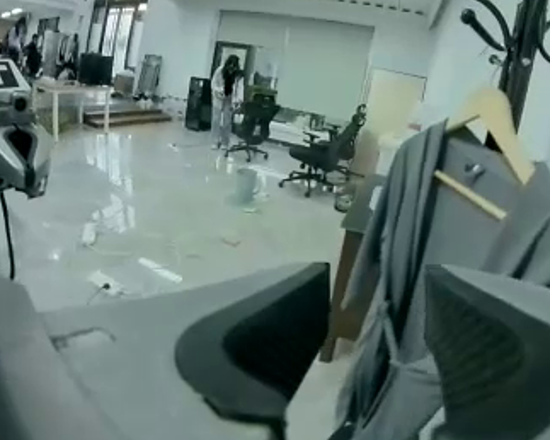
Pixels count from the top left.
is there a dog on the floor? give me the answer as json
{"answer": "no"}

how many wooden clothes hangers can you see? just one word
one

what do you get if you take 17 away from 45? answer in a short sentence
45 minus 17 is 28.

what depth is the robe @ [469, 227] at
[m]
0.28

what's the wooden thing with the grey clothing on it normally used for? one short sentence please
it's a hanger, used for hanging up clothes.

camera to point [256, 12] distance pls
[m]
3.96

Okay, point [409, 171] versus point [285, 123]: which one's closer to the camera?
point [409, 171]

